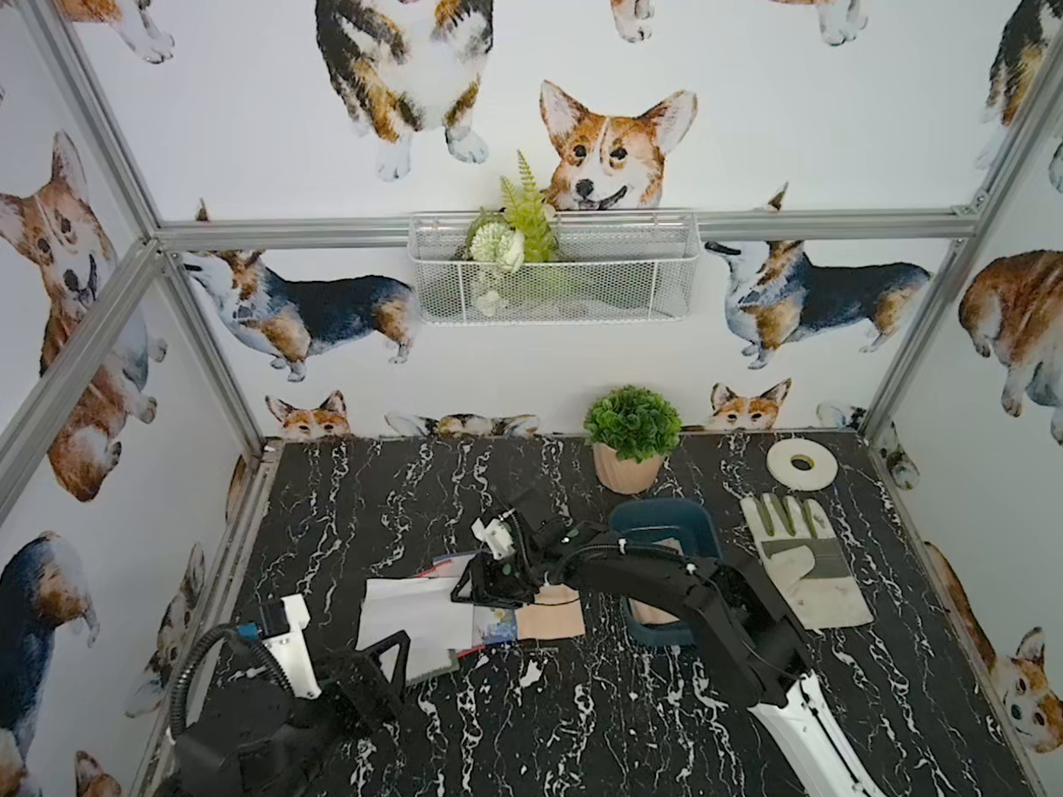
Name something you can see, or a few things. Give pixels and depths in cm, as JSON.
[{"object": "aluminium frame post", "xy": [233, 399], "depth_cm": 115.4}, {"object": "beige ribbed plant pot", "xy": [622, 477], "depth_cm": 110.3}, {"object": "green artificial potted plant", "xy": [641, 425], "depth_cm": 101.6}, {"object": "white tape roll", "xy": [778, 464], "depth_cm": 119.4}]
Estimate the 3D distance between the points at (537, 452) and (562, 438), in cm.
6.1
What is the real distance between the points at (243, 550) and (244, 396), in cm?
28.8
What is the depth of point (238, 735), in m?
0.442
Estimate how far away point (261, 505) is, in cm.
115.7
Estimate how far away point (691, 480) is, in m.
1.178
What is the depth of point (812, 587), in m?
1.023
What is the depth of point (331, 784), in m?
0.847
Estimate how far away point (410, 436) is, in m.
1.269
